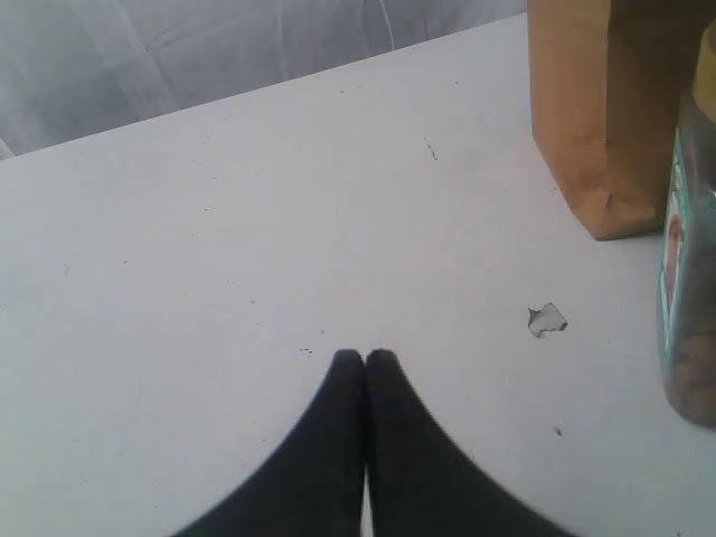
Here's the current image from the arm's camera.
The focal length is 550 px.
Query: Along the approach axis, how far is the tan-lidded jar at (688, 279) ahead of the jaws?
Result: about 0.079 m
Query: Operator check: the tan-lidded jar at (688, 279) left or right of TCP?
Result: right
